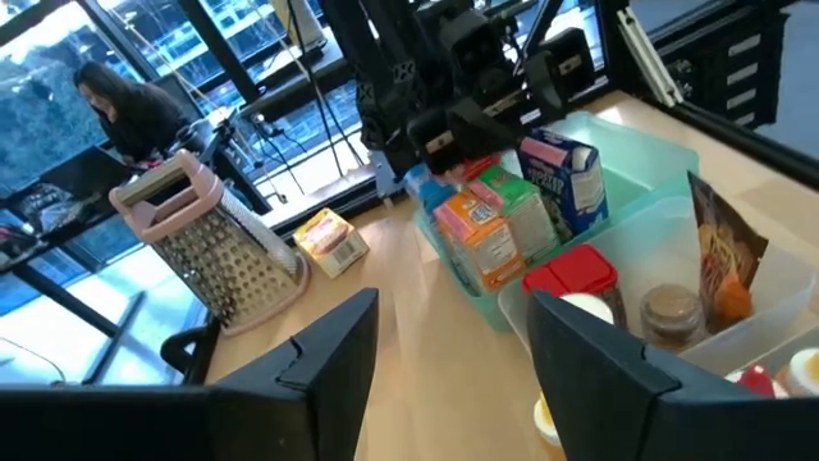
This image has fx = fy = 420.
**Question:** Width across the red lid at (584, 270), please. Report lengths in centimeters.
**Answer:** 3.9cm.

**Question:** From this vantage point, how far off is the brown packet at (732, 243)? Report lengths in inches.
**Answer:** 10.1in.

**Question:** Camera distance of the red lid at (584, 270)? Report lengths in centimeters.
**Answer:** 31.9cm.

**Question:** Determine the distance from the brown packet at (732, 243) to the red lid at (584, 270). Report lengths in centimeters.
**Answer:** 9.5cm.

